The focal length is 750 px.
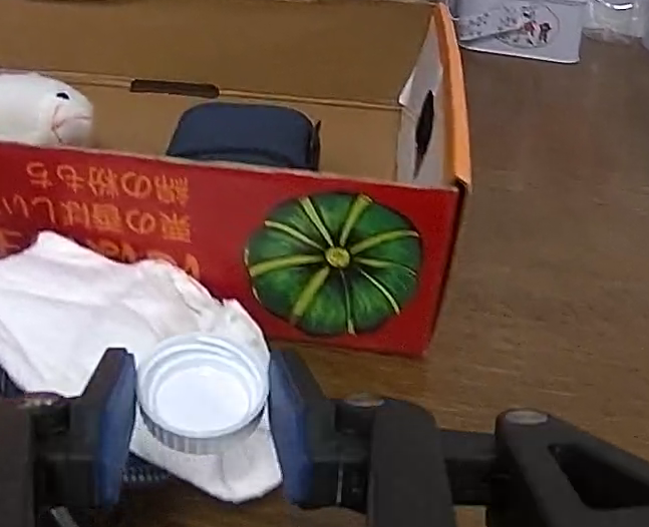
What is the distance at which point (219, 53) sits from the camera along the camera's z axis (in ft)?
1.46

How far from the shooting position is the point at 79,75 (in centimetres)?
46.1

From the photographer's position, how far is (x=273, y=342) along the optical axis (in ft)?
0.89

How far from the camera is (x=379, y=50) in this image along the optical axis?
0.43m

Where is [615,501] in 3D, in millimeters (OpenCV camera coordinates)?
(36, 29, 82)

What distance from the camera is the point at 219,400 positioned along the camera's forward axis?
5.38 inches

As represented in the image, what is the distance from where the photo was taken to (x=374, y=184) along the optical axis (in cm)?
22.9

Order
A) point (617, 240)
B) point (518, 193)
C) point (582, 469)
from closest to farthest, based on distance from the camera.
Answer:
point (582, 469), point (617, 240), point (518, 193)

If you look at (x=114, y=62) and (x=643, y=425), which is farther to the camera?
(x=114, y=62)

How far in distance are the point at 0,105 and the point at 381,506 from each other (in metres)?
0.29

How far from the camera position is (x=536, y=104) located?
0.49m

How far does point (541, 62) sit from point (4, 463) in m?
0.56

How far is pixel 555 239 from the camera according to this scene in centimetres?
34.4

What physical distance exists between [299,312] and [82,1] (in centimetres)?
28.6

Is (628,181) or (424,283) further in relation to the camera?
(628,181)

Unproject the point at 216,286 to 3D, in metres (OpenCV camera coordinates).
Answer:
(-0.038, 0.008, 0.260)

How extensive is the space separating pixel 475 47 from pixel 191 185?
40.0cm
